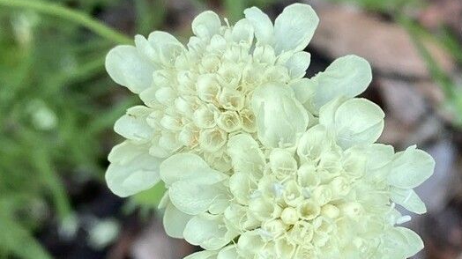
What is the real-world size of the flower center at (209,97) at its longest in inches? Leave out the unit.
0.9
